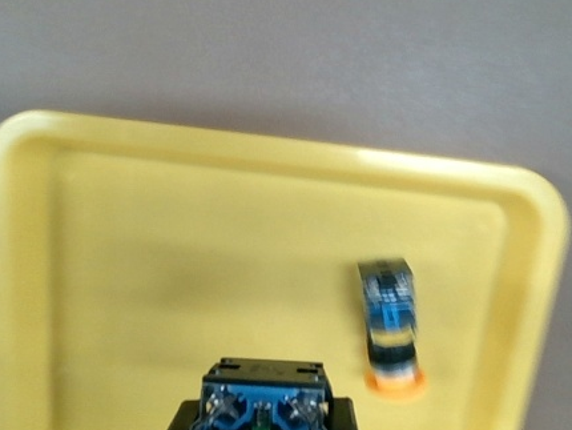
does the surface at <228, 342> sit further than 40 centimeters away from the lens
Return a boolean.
False
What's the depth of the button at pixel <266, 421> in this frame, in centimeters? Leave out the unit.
13.0
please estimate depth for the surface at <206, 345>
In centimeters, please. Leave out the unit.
33.8
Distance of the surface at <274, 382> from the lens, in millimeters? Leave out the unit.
134
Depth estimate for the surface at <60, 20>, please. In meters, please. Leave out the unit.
0.305
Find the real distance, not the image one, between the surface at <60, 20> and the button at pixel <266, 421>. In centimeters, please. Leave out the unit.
27.1
